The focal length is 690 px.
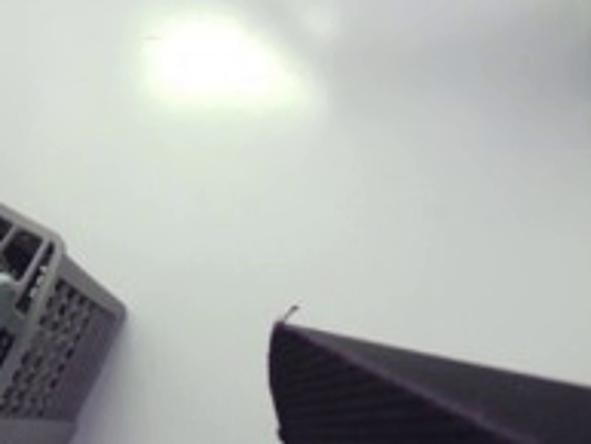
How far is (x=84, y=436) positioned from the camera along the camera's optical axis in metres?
0.312

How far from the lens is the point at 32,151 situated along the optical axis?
0.353 meters

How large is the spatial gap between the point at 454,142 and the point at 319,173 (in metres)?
0.074

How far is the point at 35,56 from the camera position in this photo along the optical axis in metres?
0.370

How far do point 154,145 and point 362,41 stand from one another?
0.419ft

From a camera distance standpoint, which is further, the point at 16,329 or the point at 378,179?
the point at 378,179

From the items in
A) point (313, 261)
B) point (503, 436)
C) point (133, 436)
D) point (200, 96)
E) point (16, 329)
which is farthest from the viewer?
point (200, 96)

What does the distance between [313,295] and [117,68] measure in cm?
16.3

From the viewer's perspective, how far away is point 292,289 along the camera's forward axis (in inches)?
13.18

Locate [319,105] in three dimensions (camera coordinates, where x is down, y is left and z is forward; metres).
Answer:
(-0.060, -0.014, 0.362)

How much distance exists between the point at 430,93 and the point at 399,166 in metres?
0.046

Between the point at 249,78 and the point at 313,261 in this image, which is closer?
the point at 313,261

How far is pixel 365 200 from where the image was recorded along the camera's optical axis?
0.348 meters

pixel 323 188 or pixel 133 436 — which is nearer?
pixel 133 436

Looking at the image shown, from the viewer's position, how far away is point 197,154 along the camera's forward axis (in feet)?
1.159

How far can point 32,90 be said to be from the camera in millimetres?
364

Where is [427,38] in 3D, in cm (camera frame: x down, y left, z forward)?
(-9.9, -7.6, 37.4)

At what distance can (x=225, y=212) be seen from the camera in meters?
0.345

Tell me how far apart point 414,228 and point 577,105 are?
12.1cm

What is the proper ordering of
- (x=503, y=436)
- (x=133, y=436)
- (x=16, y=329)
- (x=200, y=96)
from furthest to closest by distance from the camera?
(x=200, y=96) → (x=133, y=436) → (x=16, y=329) → (x=503, y=436)

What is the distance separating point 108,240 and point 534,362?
222mm

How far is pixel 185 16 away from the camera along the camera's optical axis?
1.238 feet

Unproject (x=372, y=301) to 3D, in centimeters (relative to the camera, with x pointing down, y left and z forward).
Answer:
(3.8, -3.8, 33.3)
